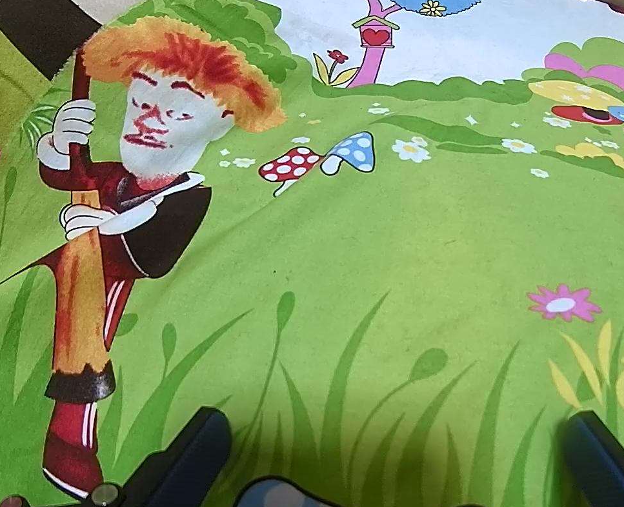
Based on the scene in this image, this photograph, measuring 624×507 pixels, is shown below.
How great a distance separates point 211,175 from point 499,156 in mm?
155

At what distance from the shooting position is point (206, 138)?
21.7 centimetres

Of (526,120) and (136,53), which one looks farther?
(526,120)

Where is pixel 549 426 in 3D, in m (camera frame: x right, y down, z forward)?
(0.069, 0.051, 0.095)

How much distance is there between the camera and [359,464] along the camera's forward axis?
0.100 meters

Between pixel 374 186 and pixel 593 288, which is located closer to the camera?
pixel 593 288

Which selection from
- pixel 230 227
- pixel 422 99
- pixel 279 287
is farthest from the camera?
pixel 422 99

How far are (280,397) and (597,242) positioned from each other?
0.480 ft

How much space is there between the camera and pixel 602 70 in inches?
10.54

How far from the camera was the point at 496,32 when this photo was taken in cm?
29.7

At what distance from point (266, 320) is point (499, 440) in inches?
3.45

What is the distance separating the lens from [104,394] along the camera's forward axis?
0.422 feet

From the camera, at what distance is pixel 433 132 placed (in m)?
0.210

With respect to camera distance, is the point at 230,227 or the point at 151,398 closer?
the point at 151,398

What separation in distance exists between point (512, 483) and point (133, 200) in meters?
0.202

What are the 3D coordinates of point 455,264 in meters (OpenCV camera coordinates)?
(0.054, 0.004, 0.144)

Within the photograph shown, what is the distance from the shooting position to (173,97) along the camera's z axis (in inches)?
8.00

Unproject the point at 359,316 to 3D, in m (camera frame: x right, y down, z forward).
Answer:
(0.016, 0.022, 0.135)

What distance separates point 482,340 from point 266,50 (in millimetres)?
241

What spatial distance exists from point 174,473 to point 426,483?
0.220ft

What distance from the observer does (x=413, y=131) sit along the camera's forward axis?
0.209 meters

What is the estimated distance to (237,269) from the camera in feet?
0.520

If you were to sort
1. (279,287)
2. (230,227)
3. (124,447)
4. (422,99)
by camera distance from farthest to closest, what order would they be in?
1. (422,99)
2. (230,227)
3. (279,287)
4. (124,447)
